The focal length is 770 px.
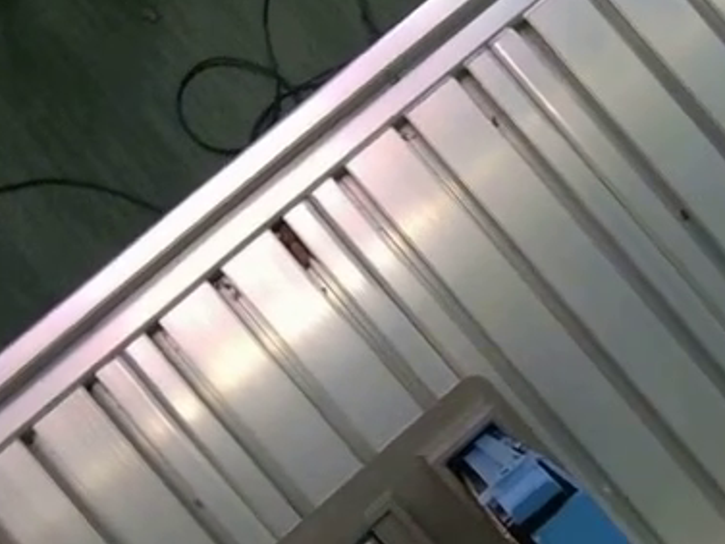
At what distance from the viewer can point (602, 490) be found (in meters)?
0.368

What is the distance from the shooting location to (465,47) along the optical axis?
15.58 inches

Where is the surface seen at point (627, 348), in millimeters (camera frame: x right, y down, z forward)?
(133, 38, 376)

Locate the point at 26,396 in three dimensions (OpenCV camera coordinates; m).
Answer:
(-0.165, 0.061, 0.379)

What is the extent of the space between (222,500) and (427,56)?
0.805ft

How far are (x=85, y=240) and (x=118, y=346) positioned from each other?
0.913m

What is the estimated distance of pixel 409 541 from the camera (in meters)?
0.349

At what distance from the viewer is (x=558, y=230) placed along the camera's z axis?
0.384 meters

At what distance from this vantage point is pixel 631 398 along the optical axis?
1.230ft

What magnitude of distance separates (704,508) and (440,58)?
26.2cm

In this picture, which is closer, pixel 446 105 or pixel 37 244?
pixel 446 105

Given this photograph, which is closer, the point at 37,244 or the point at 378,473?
the point at 378,473

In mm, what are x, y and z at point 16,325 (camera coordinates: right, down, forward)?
(-541, 85, 1223)

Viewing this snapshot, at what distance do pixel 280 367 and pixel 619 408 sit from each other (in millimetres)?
170

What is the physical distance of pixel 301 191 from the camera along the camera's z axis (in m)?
0.391

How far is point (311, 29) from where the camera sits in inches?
50.18

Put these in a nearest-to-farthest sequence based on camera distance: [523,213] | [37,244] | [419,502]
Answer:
[419,502], [523,213], [37,244]

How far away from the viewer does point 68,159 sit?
1255 mm

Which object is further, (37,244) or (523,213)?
(37,244)

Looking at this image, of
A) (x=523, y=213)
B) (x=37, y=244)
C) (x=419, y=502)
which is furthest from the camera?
(x=37, y=244)

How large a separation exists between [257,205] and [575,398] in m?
0.185

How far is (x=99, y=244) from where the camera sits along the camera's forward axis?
1.235 meters

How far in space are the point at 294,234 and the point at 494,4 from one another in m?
0.155
